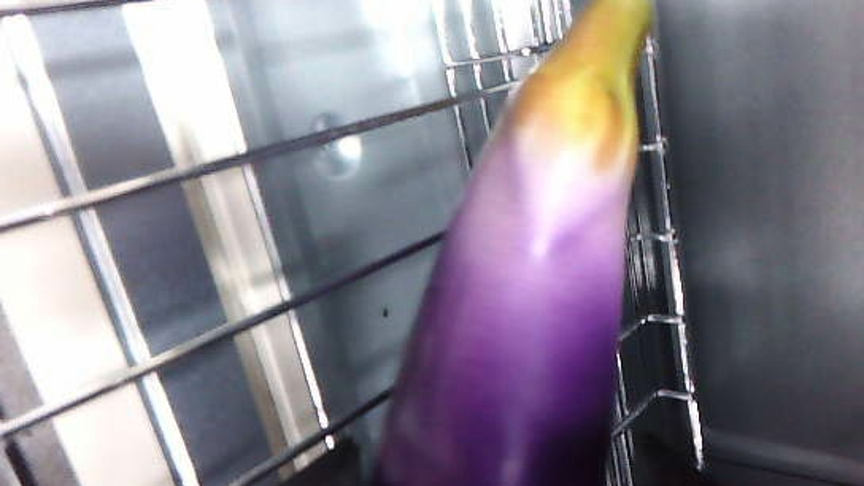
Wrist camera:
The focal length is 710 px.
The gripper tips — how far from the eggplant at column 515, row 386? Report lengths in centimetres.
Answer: roughly 2.9 cm
